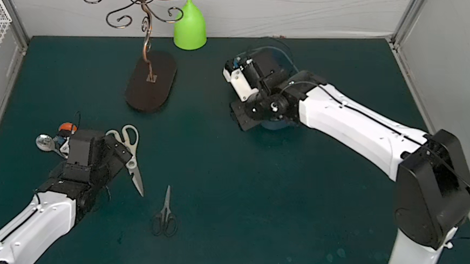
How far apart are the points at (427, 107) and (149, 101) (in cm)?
79.3
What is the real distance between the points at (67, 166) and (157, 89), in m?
0.440
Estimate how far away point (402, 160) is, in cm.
49.5
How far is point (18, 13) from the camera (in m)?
1.177
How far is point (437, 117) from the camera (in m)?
1.094
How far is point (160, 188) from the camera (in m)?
0.924
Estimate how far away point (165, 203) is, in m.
0.901
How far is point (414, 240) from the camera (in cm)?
51.6
